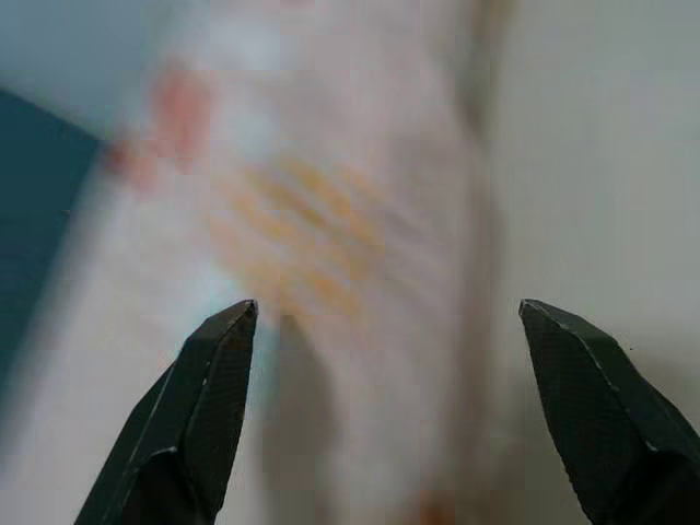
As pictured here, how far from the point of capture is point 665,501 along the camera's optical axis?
0.067 meters

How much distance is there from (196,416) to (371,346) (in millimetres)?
66

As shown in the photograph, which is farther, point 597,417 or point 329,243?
point 329,243

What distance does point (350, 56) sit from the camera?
17.0 cm

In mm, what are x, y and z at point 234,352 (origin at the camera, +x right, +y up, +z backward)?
(-24, -20, -93)

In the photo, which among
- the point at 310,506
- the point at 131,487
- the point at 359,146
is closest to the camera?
the point at 131,487

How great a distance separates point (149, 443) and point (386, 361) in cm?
7.4

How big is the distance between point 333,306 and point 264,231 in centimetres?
3.2

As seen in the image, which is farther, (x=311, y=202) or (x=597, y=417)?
(x=311, y=202)

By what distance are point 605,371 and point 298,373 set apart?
3.00 inches

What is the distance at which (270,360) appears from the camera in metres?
0.125

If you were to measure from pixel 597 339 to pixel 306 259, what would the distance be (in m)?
0.080

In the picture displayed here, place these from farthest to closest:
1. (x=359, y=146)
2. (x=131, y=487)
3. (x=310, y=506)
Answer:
(x=359, y=146)
(x=310, y=506)
(x=131, y=487)

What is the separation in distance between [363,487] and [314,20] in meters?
0.168

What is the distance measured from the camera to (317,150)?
151mm

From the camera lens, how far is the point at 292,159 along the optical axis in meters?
0.148

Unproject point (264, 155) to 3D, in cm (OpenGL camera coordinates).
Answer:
(-2.9, 3.4, -14.9)

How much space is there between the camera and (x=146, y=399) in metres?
0.077

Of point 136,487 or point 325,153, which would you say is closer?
point 136,487

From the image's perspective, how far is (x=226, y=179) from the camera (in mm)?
148

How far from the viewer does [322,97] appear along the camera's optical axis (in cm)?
16.0

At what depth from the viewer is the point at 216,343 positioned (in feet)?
0.279

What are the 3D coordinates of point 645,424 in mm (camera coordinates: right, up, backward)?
(47, -27, -69)
